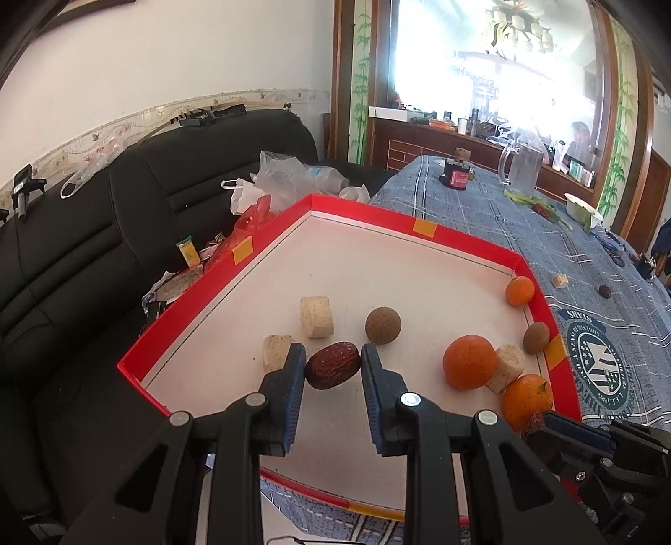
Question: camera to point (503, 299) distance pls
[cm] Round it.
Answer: About 21cm.

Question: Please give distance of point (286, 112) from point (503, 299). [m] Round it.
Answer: approx 1.29m

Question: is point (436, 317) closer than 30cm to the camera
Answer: yes

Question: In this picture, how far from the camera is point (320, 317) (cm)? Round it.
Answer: Maybe 15cm.

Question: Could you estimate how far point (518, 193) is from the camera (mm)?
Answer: 488mm from the camera.

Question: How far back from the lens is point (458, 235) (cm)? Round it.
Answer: It's roughly 26cm from the lens.

